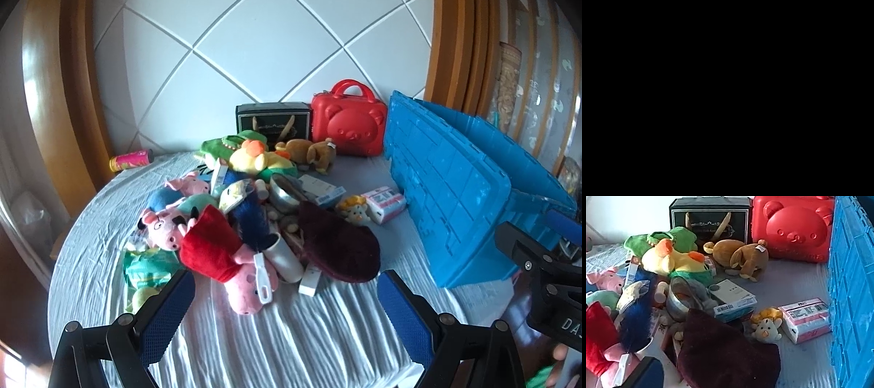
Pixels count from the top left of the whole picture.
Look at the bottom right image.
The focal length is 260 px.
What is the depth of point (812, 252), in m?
0.85
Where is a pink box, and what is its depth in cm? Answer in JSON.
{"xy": [807, 323], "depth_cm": 56.2}
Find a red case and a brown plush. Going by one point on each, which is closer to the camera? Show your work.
Red case: pixel (790, 231), depth ≈ 80.5 cm
Brown plush: pixel (742, 254), depth ≈ 72.1 cm
Comparison: 72.1 < 80.5
Closer to the camera: brown plush
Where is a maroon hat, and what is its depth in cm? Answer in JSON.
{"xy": [727, 367], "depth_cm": 43.2}
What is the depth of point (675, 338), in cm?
48.0
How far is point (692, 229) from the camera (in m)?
0.84
